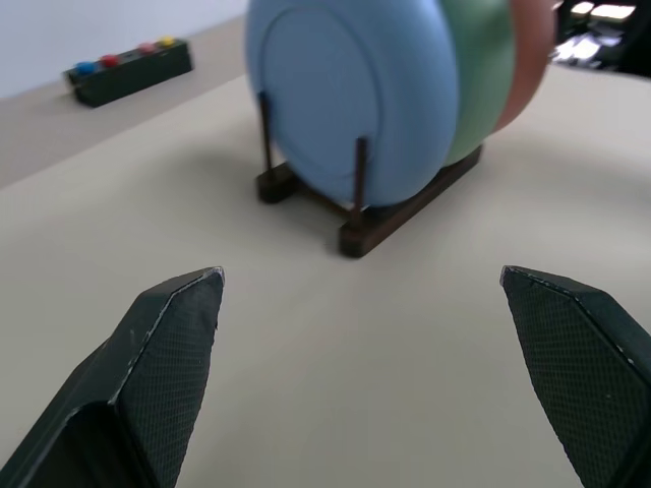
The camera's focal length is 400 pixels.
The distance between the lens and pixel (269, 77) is 11.7 inches.
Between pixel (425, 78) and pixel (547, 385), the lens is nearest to pixel (547, 385).
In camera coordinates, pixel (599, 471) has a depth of 2.6 inches.
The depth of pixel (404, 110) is 9.3 inches.
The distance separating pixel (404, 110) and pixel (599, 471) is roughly 8.2 inches.
